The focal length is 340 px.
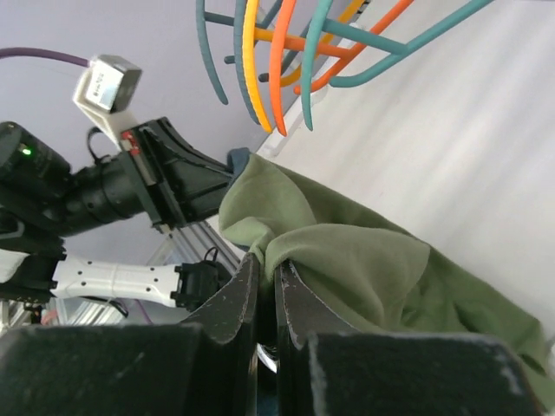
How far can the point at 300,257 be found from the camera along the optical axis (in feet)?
0.425

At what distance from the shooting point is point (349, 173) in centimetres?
66.1

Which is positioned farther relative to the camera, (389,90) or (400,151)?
(389,90)

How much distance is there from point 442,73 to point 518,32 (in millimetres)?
126

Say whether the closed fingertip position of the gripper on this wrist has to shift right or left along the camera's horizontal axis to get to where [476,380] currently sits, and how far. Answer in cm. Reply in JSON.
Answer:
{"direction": "right", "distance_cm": 2.2}

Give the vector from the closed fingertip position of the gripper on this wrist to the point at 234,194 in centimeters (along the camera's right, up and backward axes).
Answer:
(-1.9, 2.9, -3.1)

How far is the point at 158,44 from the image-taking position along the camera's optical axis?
67.7 centimetres

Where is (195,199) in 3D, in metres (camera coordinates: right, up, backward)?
(-0.077, 0.010, -0.319)

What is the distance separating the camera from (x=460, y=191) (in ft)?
1.734

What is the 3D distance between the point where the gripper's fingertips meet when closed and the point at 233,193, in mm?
47

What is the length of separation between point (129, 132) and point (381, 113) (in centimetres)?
53.1

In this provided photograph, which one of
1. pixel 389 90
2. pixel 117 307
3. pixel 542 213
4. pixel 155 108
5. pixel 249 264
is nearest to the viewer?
pixel 249 264

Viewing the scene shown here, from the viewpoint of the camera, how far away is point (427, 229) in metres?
0.534

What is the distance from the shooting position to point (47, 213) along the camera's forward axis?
0.298 metres

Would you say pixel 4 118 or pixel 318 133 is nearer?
pixel 4 118

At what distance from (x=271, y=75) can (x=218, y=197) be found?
5.25 inches

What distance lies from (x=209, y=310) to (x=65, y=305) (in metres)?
1.208

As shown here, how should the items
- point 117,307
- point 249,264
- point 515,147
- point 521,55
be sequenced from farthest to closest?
point 117,307 → point 521,55 → point 515,147 → point 249,264

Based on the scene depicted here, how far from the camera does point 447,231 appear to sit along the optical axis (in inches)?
20.33

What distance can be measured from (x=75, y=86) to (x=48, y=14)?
11.6 centimetres

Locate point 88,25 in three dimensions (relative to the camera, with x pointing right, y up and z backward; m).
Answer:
(-0.336, 0.329, -0.596)

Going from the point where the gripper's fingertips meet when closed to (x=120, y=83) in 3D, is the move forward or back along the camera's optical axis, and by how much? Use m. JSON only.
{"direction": "forward", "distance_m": 0.125}

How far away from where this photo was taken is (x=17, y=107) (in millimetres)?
589

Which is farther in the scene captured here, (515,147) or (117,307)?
(117,307)

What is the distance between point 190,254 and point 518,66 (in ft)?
2.458

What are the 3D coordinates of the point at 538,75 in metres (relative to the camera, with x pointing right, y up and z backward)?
(0.410, 0.213, -0.529)

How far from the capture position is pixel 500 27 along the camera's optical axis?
59.8 centimetres
